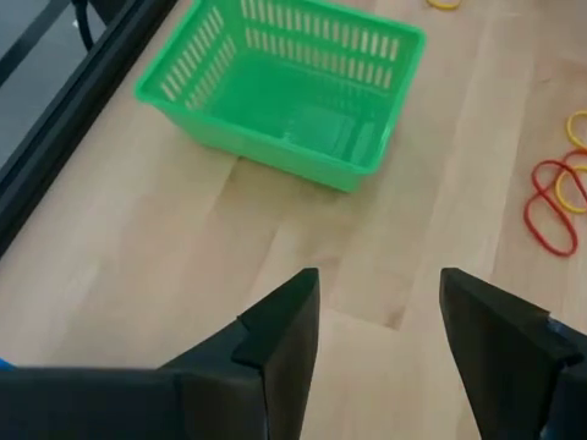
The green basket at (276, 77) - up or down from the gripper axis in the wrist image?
up
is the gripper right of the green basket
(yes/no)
Yes
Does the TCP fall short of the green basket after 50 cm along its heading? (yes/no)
No
